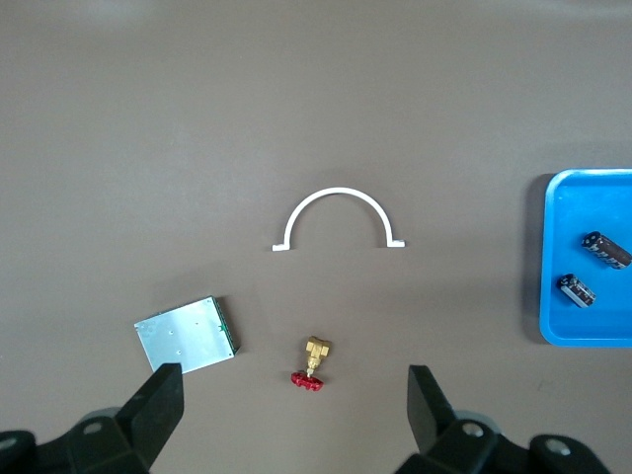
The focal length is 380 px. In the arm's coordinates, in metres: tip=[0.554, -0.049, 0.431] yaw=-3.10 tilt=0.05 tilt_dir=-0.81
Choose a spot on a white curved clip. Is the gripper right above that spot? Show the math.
White curved clip: pixel (279, 247)
Where the gripper would land: (322, 266)
Error right in the picture ≈ -0.063 m
Error up in the picture ≈ 0.034 m
Picture right, in the arm's axes = (cos(yaw), sin(yaw)) = (cos(-3.10), sin(-3.10)) = (-0.999, -0.042)
Picture up, in the arm's axes = (-sin(yaw), cos(yaw)) = (0.042, -0.999)
Move = error right * picture right + error up * picture up = -0.063 * (-0.999, -0.042) + 0.034 * (0.042, -0.999) = (0.064, -0.031) m
Goal = tip + move = (0.554, -0.049) + (0.064, -0.031) = (0.618, -0.080) m
Length of the move = sqrt(0.064^2 + (-0.031)^2) = 0.071 m
Lined up (within 0.02 m)? 0.071 >= 0.02, so no
